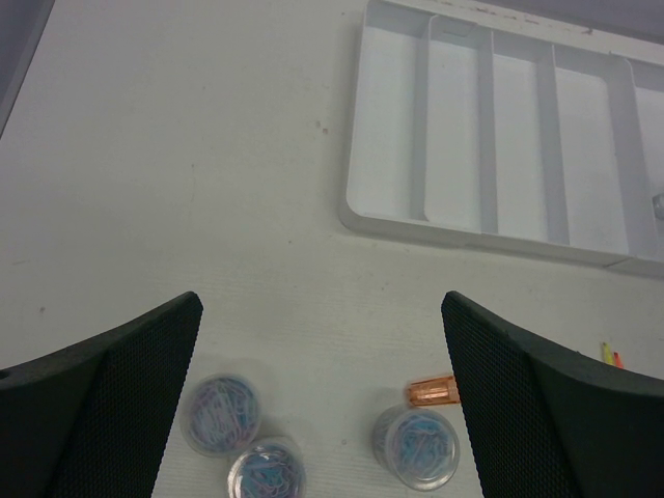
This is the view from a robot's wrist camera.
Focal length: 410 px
Q: From where the camera sits, does pixel (300, 438) lie nearer than pixel (637, 311)?
A: yes
Q: From where the camera sits, does pixel (81, 358) lie nearer than pixel (313, 109)?
A: yes
Q: From where the camera sits, does pixel (578, 389) lie nearer than pixel (101, 286)?
A: yes
Q: is pixel (304, 314) closer than 60 cm to the camera
A: yes
Q: What's the length of the vector from pixel (81, 358) to pixel (304, 314)?
A: 29.9 cm
Q: How far from pixel (300, 438) is pixel (101, 286)?
A: 22.0 cm
Q: Pixel (313, 109) and pixel (637, 311): distance?
A: 41.9 cm
